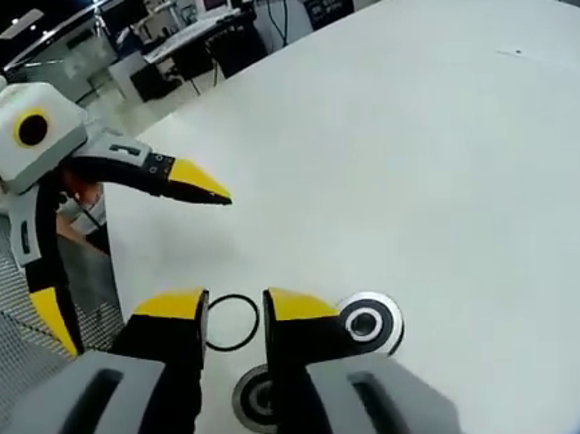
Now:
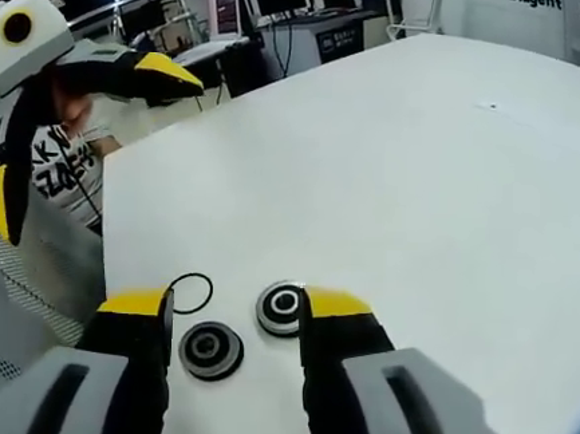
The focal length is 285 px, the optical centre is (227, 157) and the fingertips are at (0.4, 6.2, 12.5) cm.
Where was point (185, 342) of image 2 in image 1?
[240, 391]
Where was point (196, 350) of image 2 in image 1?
[255, 403]
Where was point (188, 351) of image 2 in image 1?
[244, 403]
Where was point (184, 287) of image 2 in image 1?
[225, 313]
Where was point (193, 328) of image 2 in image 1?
[248, 375]
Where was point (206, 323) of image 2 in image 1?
[262, 367]
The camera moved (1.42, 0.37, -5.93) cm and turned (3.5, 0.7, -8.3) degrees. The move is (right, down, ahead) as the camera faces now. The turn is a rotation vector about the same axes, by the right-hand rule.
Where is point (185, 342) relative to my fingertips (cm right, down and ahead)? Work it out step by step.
In image 1: (240, 391)
Lens distortion: too large to triangulate
Depth by eye ~ 15.9 cm
Right of the camera ~ -2.8 cm
Down from the camera ~ 12.3 cm
Offset = (right, down, depth) - fingertips = (-2.8, 12.3, 15.9) - (0.4, 6.2, 12.5) = (-3.2, 6.1, 3.4) cm
Is that point where the fingertips would close? no
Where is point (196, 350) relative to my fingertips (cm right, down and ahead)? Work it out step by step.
In image 1: (255, 403)
Lens distortion: too large to triangulate
Depth by eye ~ 15.2 cm
Right of the camera ~ -2.0 cm
Down from the camera ~ 12.4 cm
Offset = (right, down, depth) - fingertips = (-2.0, 12.4, 15.2) - (0.4, 6.2, 12.5) = (-2.4, 6.2, 2.7) cm
Is that point where the fingertips would close? no
